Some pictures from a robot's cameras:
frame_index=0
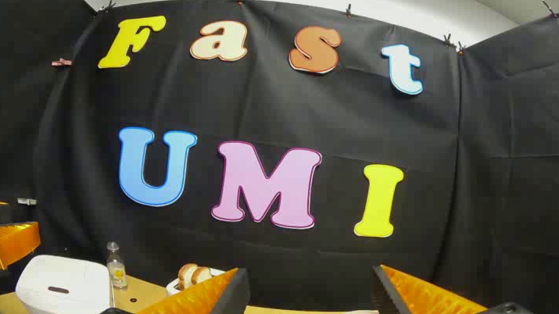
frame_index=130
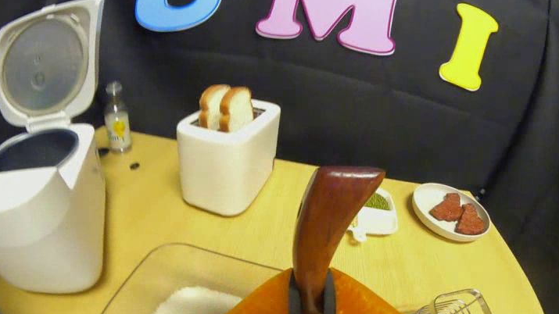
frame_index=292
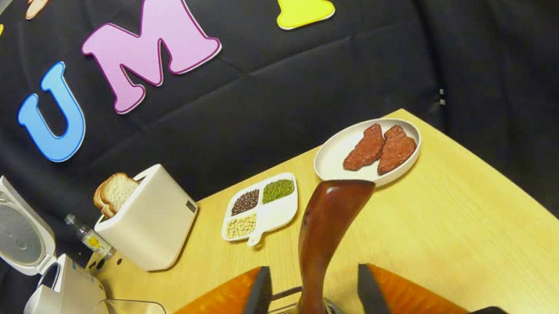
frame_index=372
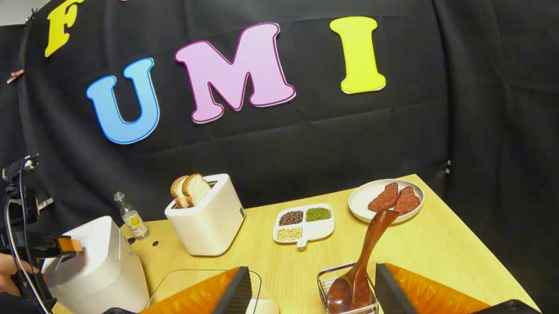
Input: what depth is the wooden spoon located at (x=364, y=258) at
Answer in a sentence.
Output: The camera's distance to the wooden spoon located at (x=364, y=258) comes out to 30.9 centimeters.
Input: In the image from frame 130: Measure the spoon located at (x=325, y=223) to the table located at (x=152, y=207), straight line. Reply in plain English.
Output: Straight-line distance, the spoon located at (x=325, y=223) to the table located at (x=152, y=207): 39.1 centimeters.
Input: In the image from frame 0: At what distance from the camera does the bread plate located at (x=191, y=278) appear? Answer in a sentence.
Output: The bread plate located at (x=191, y=278) has a depth from the camera of 51.0 centimeters.
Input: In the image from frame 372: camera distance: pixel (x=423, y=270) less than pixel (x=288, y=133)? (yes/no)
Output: Yes.
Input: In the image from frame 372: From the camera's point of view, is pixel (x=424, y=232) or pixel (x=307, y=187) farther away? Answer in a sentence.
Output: Of pixel (x=307, y=187) and pixel (x=424, y=232), the one with the larger depth is pixel (x=307, y=187).
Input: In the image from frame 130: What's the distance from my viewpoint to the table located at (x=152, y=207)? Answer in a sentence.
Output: The table located at (x=152, y=207) has a depth from the camera of 39.3 centimeters.
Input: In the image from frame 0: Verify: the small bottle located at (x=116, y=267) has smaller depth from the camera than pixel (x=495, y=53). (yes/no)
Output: Yes.
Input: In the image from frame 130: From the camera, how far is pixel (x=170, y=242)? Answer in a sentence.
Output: The distance from the camera to pixel (x=170, y=242) is 33.1 centimeters.
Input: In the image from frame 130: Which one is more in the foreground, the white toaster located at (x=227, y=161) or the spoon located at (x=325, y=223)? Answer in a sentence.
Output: In the comparison between the white toaster located at (x=227, y=161) and the spoon located at (x=325, y=223), the closer to the camera is the spoon.
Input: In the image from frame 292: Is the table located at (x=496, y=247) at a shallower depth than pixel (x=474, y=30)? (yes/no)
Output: Yes.
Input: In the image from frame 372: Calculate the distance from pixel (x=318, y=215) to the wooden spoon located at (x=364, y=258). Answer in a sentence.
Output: The distance separating pixel (x=318, y=215) and the wooden spoon located at (x=364, y=258) is roughly 31.4 centimeters.
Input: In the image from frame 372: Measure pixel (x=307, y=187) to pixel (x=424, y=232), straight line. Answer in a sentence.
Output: A string stretched from pixel (x=307, y=187) to pixel (x=424, y=232) would measure 47.9 centimeters.
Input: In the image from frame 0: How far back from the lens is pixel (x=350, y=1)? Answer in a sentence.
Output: Judging by eye, pixel (x=350, y=1) is 99.7 centimeters from the camera.
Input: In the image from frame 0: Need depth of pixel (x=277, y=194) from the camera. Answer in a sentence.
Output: Looking through the camera, pixel (x=277, y=194) is about 83.7 centimeters away.
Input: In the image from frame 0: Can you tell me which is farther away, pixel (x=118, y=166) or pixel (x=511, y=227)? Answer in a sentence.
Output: Of pixel (x=118, y=166) and pixel (x=511, y=227), the one with the larger depth is pixel (x=118, y=166).
